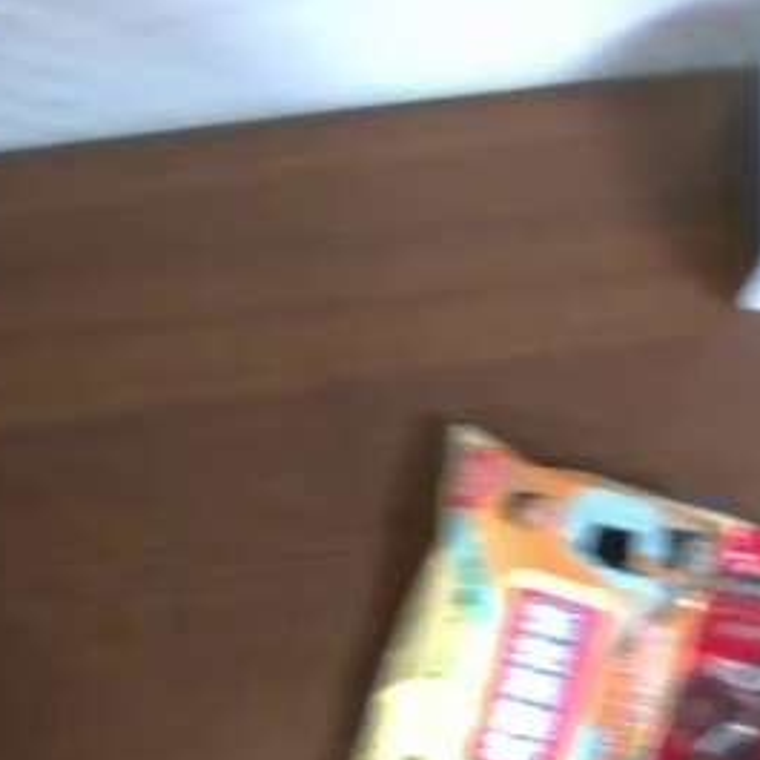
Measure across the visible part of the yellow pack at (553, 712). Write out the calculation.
Physical span ≈ 12.8 cm
Opposite edges: (384, 659), (658, 745)
Span in pixels = √((658 - 384)² + (745 - 659)²) = 287 px
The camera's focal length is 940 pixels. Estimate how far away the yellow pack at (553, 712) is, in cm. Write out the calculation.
Depth = focal length × physical span / span in pixels = 940 × 12.8 / 287 = 41.9 cm
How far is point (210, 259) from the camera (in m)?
0.493
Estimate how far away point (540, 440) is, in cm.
47.5
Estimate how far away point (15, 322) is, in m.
0.486
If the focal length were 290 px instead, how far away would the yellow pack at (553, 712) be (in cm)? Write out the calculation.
Depth = focal length × physical span / span in pixels = 290 × 12.8 / 287 = 12.9 cm
